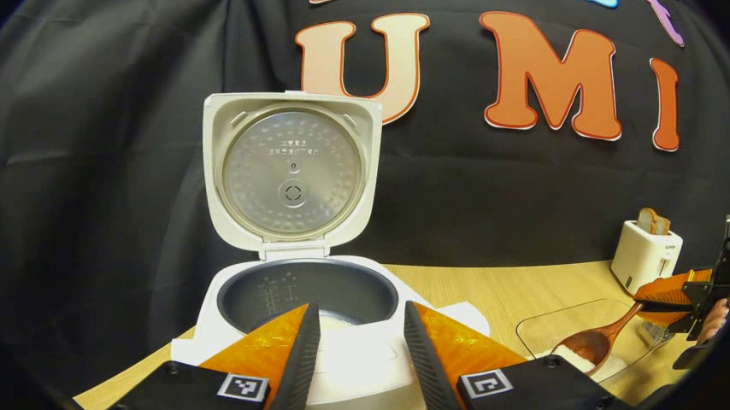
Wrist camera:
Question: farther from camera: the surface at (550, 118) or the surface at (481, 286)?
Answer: surface at (481, 286)

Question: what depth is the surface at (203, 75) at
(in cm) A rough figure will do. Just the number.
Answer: 61

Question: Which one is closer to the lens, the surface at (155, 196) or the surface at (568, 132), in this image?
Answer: surface at (568, 132)

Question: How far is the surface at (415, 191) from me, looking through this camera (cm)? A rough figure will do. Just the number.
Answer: 61

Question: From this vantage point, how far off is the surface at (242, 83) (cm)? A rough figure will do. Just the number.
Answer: 68

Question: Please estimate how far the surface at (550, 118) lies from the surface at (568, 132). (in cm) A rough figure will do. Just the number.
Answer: 6

